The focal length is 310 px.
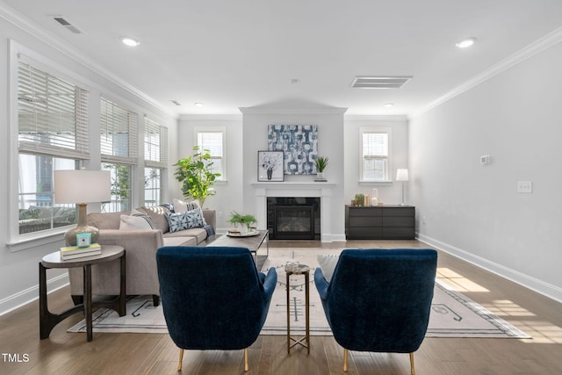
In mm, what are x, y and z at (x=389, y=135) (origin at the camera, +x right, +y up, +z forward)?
(2441, 1166, 7000)

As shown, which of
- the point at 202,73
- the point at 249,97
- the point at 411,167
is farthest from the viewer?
the point at 411,167

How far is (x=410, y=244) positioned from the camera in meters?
5.94

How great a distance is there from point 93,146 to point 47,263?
2161 mm

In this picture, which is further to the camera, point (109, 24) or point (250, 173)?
point (250, 173)

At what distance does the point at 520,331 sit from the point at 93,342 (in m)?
3.29

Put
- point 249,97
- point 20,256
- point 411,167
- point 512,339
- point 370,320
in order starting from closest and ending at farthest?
point 370,320 → point 512,339 → point 20,256 → point 249,97 → point 411,167

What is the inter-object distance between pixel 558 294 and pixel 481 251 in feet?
4.21

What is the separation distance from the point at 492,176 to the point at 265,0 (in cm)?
366

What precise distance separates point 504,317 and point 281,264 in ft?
8.52

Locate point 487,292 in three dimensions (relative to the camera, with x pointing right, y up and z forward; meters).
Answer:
(2.23, -1.14, 3.35)

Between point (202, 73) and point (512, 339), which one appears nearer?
point (512, 339)

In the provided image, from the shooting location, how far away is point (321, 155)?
253 inches

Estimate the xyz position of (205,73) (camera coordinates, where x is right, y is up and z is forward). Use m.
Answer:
(-1.07, 1.61, 4.38)

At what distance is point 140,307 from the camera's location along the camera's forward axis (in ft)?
9.68

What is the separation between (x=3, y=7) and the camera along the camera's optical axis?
8.90 feet

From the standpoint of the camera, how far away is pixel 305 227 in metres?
6.43

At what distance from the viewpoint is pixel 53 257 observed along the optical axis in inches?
96.2

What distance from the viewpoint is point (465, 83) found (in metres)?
4.72

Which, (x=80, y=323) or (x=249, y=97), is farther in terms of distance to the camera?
(x=249, y=97)

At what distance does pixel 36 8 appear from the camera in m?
2.75

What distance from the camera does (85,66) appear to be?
153 inches

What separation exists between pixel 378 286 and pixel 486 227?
3.49 m
